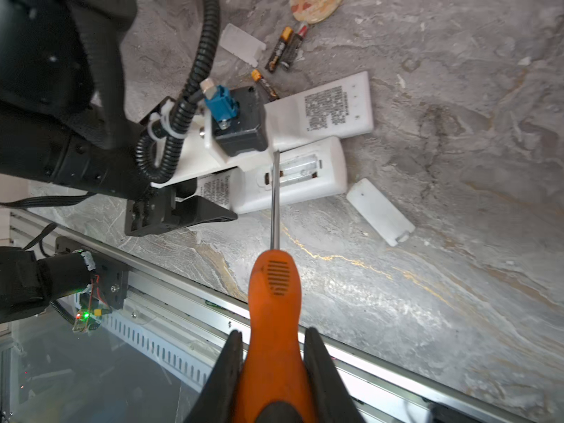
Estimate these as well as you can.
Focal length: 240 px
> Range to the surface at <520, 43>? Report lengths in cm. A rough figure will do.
18
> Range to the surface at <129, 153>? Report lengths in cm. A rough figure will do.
16
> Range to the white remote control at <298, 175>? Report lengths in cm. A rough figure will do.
22
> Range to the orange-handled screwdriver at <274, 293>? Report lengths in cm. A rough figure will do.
9
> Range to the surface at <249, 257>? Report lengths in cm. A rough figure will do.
28
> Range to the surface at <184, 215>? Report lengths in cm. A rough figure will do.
19
